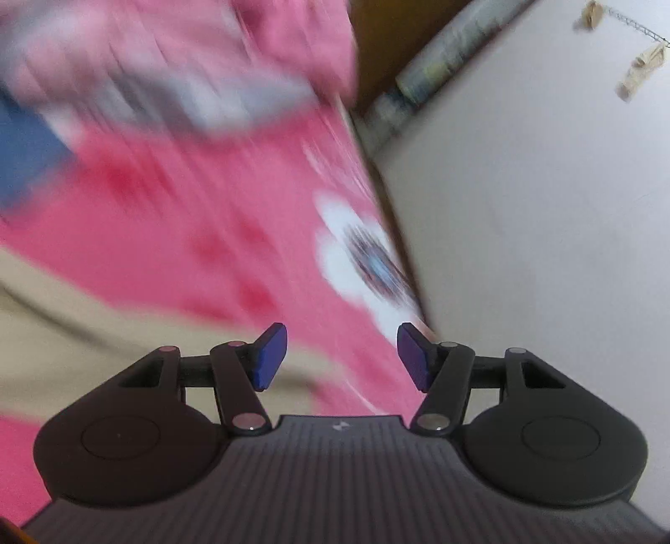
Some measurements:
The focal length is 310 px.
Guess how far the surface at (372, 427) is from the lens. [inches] 2.5 in
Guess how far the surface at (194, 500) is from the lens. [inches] 1.6 in
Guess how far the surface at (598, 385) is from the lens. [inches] 26.8 in
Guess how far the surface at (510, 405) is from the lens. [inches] 2.5 in
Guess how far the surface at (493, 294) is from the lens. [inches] 44.2 in
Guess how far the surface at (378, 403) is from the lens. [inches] 13.5 in
